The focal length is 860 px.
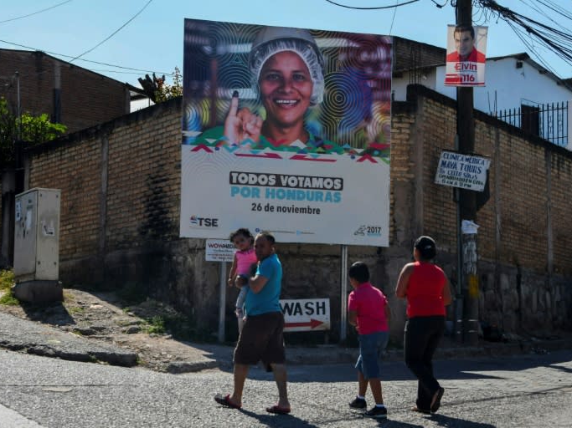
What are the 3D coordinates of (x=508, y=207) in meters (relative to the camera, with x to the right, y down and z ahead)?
(4.83, -0.14, 18.65)

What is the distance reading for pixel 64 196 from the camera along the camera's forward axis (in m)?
17.9

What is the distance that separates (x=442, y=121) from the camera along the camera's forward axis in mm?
16496

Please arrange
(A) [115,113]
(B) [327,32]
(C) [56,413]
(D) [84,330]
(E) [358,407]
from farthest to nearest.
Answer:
(A) [115,113] → (B) [327,32] → (D) [84,330] → (E) [358,407] → (C) [56,413]

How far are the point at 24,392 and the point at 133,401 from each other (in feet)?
3.17

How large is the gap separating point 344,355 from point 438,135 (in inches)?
201

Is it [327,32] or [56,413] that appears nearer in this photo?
[56,413]

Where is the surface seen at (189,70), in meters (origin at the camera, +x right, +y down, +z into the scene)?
(-1.59, -2.37, 14.28)

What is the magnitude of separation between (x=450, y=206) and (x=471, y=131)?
5.62 ft

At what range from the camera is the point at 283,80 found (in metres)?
14.6

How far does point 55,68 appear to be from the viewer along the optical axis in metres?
32.6

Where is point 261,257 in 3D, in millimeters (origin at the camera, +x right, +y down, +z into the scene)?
(-225, 400, 7996)

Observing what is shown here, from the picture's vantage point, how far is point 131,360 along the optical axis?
1123 centimetres

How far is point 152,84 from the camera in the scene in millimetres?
34912

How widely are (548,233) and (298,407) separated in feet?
43.9

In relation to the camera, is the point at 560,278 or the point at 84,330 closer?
the point at 84,330

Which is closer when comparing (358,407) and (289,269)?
(358,407)

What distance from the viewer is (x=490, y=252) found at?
17778 mm

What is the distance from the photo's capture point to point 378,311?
831 centimetres

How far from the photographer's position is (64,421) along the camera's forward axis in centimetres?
672

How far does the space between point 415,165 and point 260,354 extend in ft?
27.8

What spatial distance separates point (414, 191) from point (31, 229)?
22.0 ft

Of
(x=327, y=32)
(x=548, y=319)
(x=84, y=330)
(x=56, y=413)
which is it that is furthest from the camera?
(x=548, y=319)
